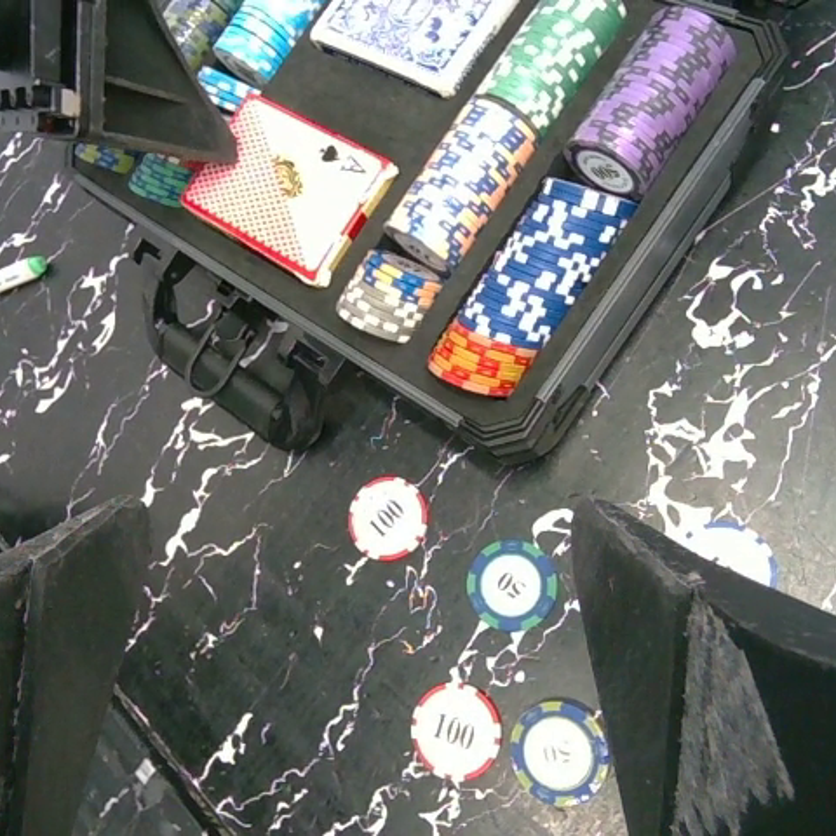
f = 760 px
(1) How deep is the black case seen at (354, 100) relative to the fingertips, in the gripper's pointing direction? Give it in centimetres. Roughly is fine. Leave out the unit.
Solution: 28
